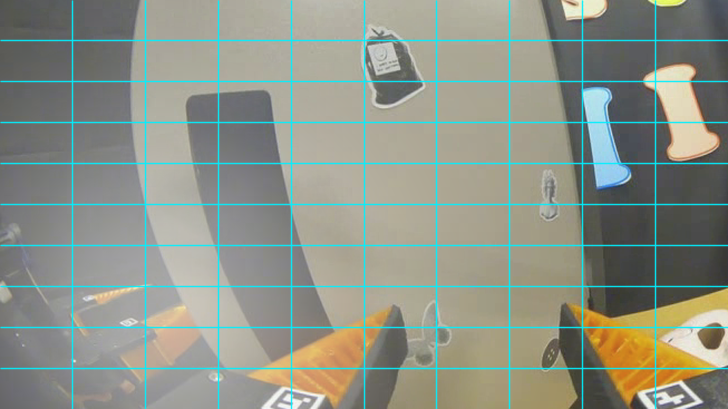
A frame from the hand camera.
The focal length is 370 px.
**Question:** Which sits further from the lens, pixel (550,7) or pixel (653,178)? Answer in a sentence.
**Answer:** Depth comparison of pixel (653,178) and pixel (550,7): the farther is pixel (653,178).

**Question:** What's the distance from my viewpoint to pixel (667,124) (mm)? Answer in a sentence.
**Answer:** In camera coordinates, pixel (667,124) has a depth of 618 millimeters.

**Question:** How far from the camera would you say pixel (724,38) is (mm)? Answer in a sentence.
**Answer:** In camera coordinates, pixel (724,38) has a depth of 477 millimeters.

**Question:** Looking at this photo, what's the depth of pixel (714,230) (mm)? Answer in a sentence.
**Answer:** The estimated depth of pixel (714,230) from the camera is 560 millimeters.

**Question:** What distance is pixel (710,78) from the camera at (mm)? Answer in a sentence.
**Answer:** Measured from the camera, pixel (710,78) is 528 millimeters away.

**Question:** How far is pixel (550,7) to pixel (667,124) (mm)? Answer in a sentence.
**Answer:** A straight line from pixel (550,7) to pixel (667,124) would be 664 millimeters long.

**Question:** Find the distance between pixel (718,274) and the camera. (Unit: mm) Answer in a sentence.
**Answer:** The picture puts pixel (718,274) at a depth of 555 millimeters.

